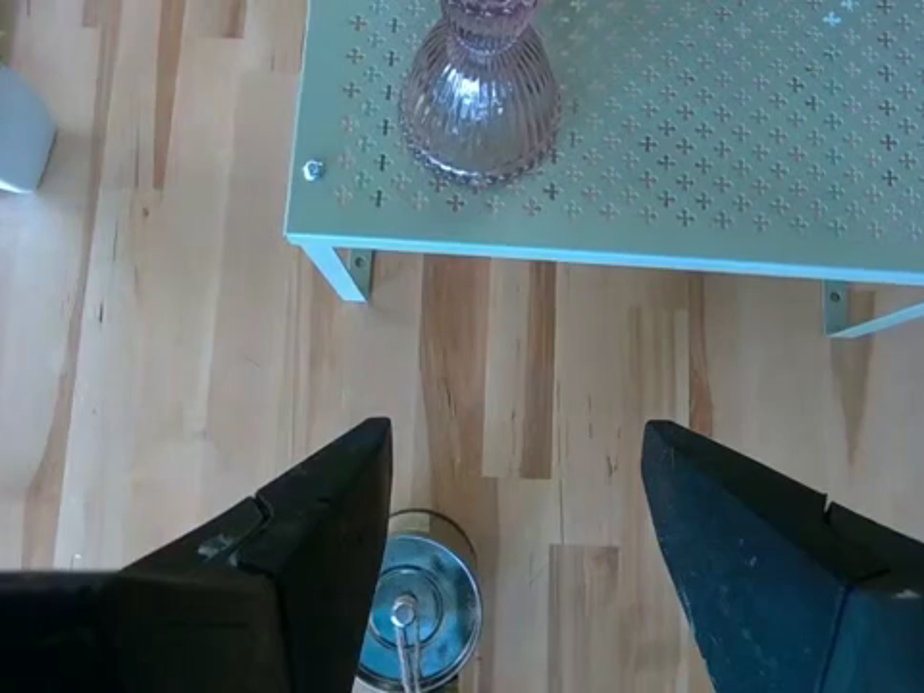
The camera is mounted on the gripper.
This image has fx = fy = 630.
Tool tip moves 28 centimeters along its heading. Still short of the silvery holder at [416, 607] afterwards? Nope.
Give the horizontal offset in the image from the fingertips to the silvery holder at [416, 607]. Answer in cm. Left by 3.5 centimeters.
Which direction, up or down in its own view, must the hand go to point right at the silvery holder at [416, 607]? Down.
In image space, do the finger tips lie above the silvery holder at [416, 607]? Yep.
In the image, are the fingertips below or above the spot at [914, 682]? Above.
